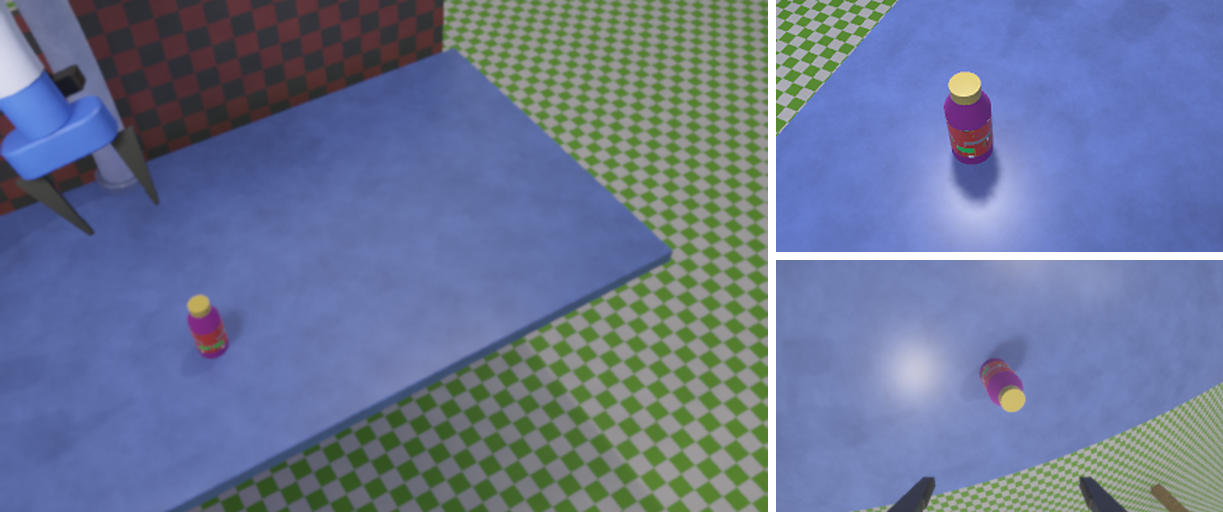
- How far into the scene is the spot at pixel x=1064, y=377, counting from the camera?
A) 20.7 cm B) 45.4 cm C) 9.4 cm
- B
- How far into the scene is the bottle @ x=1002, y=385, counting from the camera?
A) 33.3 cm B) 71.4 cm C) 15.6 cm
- A
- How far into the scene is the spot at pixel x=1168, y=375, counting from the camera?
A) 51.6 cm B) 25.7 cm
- A
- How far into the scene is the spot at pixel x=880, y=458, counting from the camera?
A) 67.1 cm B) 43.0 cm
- B
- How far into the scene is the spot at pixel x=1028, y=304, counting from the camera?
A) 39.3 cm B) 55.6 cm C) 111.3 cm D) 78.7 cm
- A
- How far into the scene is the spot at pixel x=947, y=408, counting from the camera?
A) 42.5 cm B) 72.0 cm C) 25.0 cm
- A
